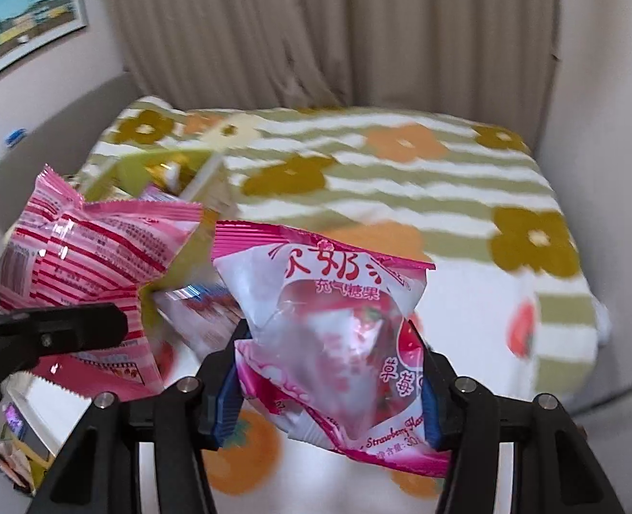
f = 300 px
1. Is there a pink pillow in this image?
no
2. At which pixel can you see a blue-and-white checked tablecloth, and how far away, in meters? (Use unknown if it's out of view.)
unknown
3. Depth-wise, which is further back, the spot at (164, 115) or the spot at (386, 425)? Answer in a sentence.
Checking the spot at (164, 115) against the spot at (386, 425), the farther from the camera turns out to be the spot at (164, 115).
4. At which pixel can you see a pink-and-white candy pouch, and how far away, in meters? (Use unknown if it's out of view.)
(328, 333), 0.079 m
